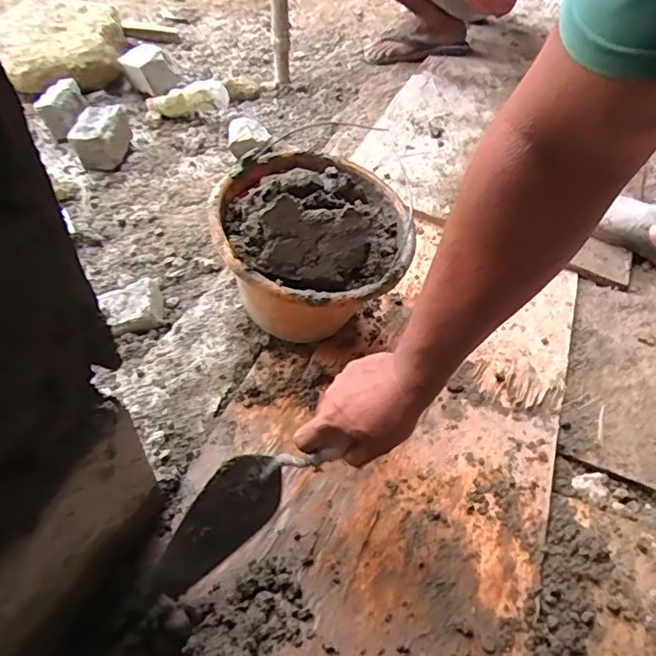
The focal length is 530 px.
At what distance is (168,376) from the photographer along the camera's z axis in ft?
2.207

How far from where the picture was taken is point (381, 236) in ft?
2.202

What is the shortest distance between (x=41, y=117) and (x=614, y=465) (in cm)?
117.0

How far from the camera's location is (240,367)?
69.3 cm

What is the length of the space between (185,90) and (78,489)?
0.945m

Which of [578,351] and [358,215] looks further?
[578,351]

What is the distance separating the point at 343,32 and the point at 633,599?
135.1 cm

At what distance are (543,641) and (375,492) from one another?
0.213 metres

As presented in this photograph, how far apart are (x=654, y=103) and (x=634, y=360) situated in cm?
56.1

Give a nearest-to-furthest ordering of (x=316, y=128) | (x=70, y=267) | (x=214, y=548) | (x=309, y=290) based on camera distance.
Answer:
1. (x=70, y=267)
2. (x=214, y=548)
3. (x=309, y=290)
4. (x=316, y=128)

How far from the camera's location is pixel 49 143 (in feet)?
3.546

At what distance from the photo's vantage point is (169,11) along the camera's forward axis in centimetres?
145.7

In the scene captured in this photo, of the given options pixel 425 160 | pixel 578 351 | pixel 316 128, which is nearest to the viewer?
pixel 578 351

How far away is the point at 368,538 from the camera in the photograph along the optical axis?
567mm

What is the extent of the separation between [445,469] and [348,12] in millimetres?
1312

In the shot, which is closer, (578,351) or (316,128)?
(578,351)

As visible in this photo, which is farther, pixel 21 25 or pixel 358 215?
pixel 21 25

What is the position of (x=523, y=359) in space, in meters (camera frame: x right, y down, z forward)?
(0.267, 0.043, 0.732)

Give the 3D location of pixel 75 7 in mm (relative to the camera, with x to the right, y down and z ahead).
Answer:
(-579, -734, 1225)

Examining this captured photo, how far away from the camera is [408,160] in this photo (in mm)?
952

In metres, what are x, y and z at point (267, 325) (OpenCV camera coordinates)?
(-0.079, -0.003, 0.702)

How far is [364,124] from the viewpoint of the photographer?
3.427ft

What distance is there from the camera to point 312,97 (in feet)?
3.920
